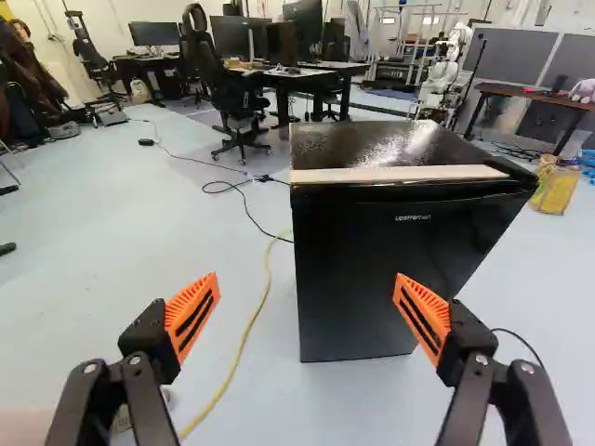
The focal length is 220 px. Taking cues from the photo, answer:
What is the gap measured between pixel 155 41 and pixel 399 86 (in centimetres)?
474.0

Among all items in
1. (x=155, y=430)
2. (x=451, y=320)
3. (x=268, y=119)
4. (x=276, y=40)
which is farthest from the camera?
(x=268, y=119)

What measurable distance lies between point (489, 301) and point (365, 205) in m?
1.178

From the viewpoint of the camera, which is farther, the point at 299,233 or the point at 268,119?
the point at 268,119

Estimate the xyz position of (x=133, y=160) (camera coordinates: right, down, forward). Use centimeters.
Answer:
(-191.2, -80.6, 239.7)

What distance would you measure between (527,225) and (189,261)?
7.761ft

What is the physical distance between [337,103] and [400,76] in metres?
2.627

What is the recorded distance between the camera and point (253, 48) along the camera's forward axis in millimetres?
2443

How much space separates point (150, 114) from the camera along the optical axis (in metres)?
3.864

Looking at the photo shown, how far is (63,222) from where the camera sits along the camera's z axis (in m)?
1.587

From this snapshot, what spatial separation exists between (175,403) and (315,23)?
9.128 feet

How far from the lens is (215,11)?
4.347m

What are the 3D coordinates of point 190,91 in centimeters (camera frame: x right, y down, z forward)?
(-261.3, -316.3, 486.0)

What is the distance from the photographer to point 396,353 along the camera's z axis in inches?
35.75

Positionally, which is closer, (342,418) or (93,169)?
(342,418)

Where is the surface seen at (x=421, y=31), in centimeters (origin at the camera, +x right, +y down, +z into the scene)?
(271.0, -482.8, 513.4)

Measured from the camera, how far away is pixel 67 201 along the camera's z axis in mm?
1798

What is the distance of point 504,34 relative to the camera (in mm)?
2250

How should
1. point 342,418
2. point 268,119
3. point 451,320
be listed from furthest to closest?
point 268,119, point 342,418, point 451,320

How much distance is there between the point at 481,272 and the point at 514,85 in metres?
2.603

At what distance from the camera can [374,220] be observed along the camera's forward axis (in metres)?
0.433

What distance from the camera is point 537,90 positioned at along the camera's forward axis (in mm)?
2240

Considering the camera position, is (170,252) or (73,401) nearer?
(73,401)
